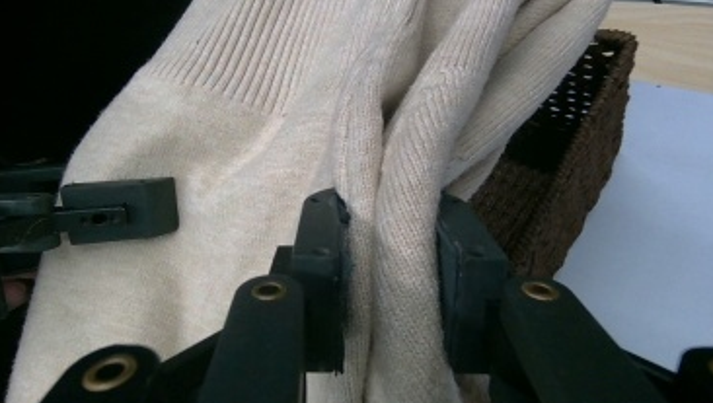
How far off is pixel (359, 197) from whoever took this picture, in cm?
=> 9.5 centimeters
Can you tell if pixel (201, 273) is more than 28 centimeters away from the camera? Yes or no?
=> no
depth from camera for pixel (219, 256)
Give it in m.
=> 0.162 meters
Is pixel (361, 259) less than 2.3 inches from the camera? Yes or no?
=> no
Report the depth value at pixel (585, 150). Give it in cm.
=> 23.6 centimeters
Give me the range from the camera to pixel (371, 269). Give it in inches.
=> 3.6 inches
